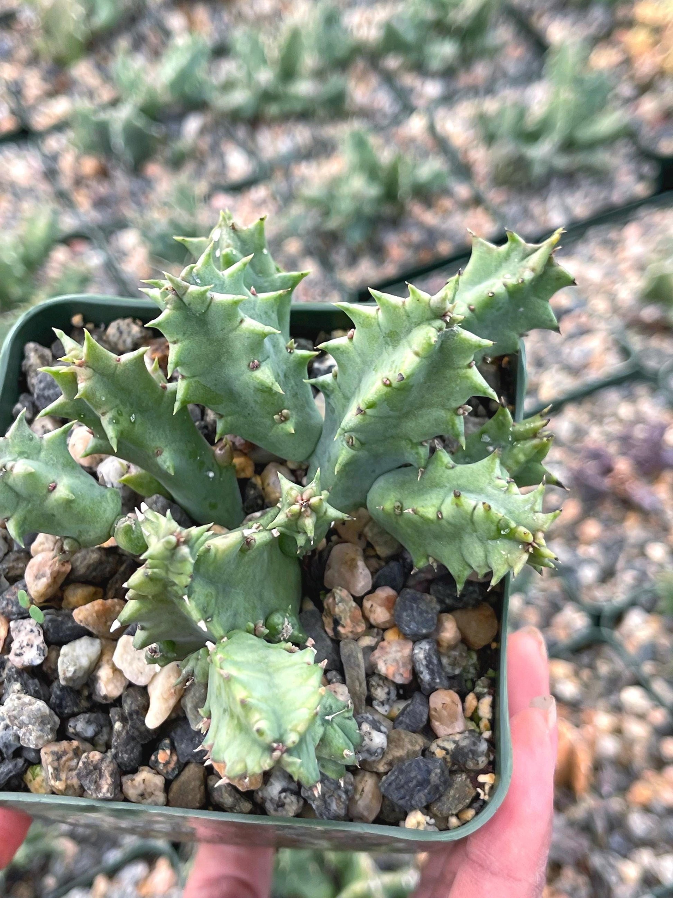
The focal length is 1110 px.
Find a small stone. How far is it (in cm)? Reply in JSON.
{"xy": [355, 673], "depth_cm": 21.3}
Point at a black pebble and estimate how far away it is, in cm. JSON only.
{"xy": [415, 782], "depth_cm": 20.3}
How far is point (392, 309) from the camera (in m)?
0.181
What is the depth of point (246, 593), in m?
0.193
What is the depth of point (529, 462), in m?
0.211
